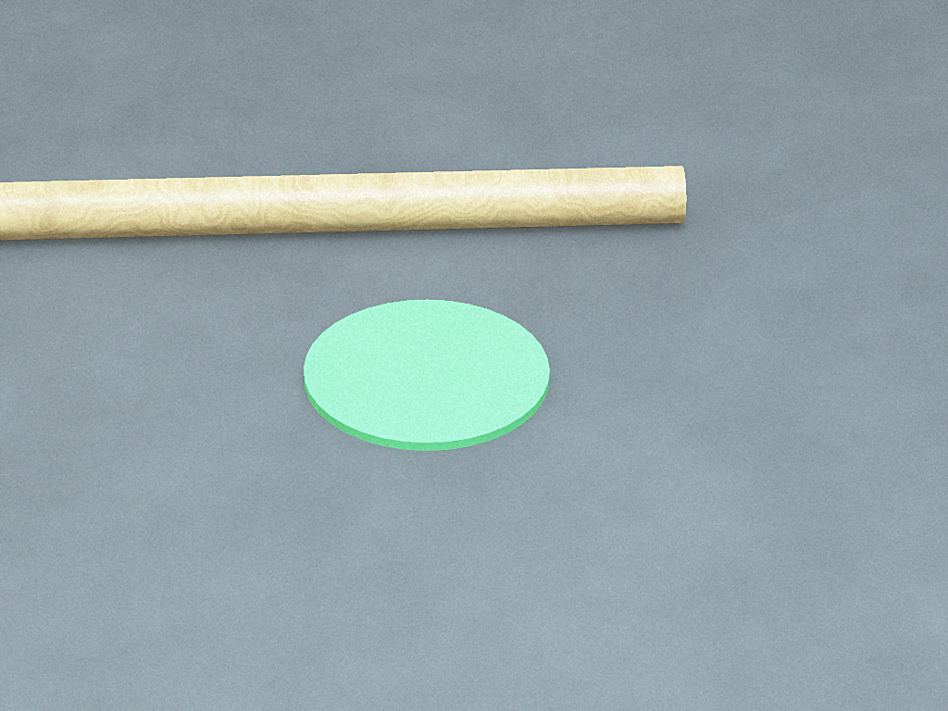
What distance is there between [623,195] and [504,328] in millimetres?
95

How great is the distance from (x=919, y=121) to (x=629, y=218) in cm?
17.0

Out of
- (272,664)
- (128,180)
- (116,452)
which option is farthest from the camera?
(128,180)

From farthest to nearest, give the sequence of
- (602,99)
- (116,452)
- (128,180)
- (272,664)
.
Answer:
(602,99) > (128,180) > (116,452) > (272,664)

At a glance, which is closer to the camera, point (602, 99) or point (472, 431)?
point (472, 431)

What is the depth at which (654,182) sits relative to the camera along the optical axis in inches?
52.58

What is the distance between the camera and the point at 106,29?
1.49 m

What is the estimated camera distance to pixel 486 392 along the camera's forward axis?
48.87 inches

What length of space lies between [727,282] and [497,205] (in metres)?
0.10

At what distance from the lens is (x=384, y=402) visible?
1235 mm

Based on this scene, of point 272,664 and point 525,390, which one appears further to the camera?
point 525,390

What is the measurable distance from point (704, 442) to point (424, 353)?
12.4 cm

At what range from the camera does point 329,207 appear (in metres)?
1.33

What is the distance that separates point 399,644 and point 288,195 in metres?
0.27

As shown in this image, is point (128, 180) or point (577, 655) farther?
point (128, 180)

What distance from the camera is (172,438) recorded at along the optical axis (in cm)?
122.1

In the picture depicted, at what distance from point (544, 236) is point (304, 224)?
105 millimetres

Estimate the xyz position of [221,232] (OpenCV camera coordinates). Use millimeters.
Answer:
(-109, -53, 1333)

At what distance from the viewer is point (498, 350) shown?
126.6cm

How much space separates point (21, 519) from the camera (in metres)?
1.18

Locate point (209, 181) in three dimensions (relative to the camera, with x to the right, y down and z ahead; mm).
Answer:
(-114, -75, 1329)

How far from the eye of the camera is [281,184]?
1328mm

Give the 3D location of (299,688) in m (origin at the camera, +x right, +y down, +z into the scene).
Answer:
(-0.062, 0.119, 1.101)
